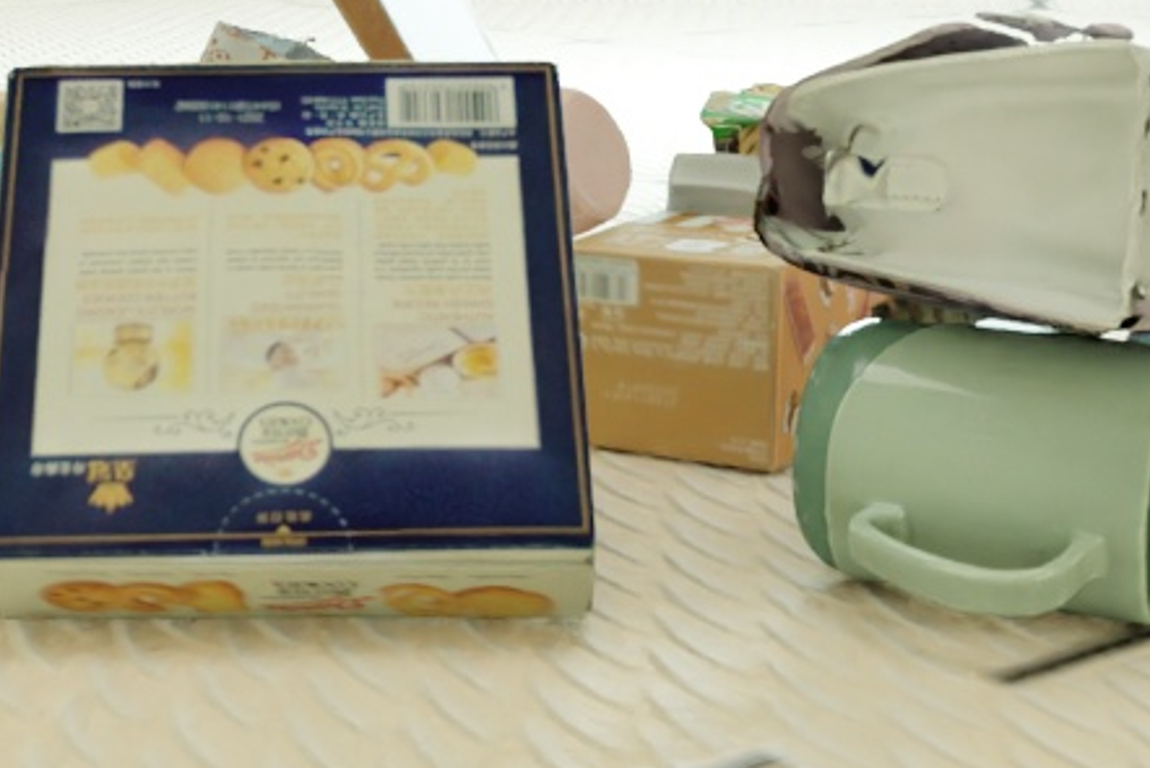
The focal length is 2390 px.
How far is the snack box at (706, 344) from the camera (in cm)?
90.9
